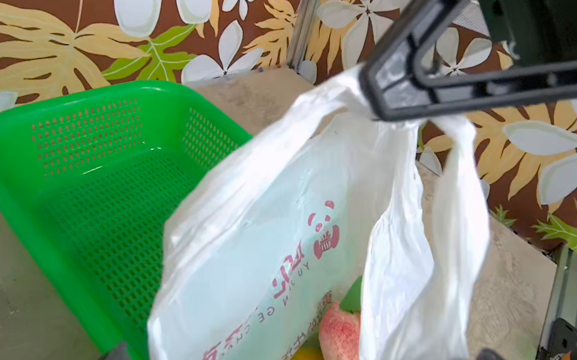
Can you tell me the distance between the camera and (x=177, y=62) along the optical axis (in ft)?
2.281

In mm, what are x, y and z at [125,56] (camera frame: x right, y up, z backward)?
(-280, 201, -613)

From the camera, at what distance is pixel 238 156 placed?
13.1cm

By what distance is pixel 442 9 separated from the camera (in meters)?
0.088

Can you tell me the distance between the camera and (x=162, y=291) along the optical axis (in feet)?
0.467

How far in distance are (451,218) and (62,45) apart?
2.003 ft

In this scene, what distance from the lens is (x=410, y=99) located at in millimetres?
91

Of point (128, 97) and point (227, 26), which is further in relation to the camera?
point (227, 26)

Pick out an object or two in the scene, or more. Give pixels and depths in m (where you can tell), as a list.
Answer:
- pink peach [341, 342]: 0.292 m
- plastic bag [252, 256]

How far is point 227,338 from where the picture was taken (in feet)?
0.679

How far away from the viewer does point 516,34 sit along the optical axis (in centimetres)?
11.0

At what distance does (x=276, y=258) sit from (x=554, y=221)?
0.681m

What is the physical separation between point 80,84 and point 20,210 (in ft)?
1.091

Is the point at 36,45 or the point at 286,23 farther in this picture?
the point at 286,23

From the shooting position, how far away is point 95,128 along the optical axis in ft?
1.534

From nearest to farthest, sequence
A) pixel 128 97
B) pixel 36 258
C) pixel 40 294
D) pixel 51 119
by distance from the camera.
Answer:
pixel 36 258, pixel 40 294, pixel 51 119, pixel 128 97

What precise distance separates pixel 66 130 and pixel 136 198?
0.368ft

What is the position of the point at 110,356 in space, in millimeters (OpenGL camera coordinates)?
(-45, -42, -91)
